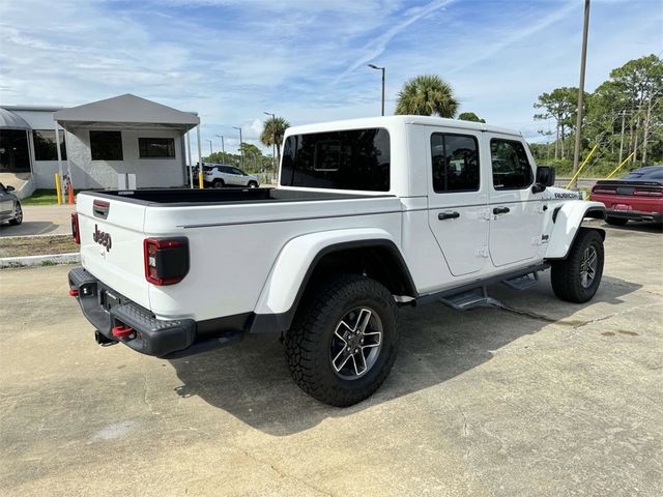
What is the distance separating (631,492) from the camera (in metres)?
2.42

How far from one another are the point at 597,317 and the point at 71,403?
4.99 meters

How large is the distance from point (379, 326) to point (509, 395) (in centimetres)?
104

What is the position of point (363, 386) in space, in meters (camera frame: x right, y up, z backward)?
(0.21, -0.94, -3.30)

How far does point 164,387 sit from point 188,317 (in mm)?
1199

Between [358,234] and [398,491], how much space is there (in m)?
1.51

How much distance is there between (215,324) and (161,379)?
1248 mm

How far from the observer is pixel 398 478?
2.53m

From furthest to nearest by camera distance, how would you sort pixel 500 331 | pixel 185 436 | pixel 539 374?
1. pixel 500 331
2. pixel 539 374
3. pixel 185 436

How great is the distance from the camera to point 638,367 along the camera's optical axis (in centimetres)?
393

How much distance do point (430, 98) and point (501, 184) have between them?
84.1 ft

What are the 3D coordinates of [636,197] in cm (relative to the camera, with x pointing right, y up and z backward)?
(677, 114, -1080)

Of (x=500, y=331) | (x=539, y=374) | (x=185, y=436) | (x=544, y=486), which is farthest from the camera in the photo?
(x=500, y=331)

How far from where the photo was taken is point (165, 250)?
2484mm

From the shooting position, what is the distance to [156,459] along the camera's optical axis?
270 centimetres

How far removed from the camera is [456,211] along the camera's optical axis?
13.0 ft

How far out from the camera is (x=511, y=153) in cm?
468

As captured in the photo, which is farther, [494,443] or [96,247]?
[96,247]

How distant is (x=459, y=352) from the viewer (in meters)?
4.22

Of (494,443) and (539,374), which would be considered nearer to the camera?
(494,443)

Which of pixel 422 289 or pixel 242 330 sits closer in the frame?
pixel 242 330

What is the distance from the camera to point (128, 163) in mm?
24125

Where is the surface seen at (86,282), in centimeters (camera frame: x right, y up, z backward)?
(-175, -24, -347)
